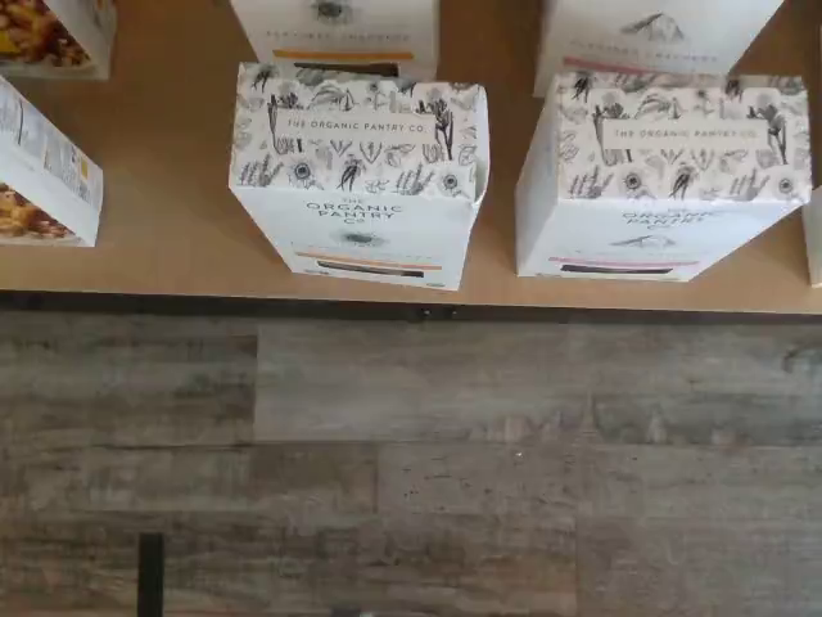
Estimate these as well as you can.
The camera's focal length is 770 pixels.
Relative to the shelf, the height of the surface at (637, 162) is 183 millimeters.
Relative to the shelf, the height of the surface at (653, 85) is 186 millimeters.
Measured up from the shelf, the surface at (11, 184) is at 119 millimeters.
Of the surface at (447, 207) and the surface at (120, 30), the surface at (120, 30) is lower.
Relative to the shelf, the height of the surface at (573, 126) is 184 millimeters.
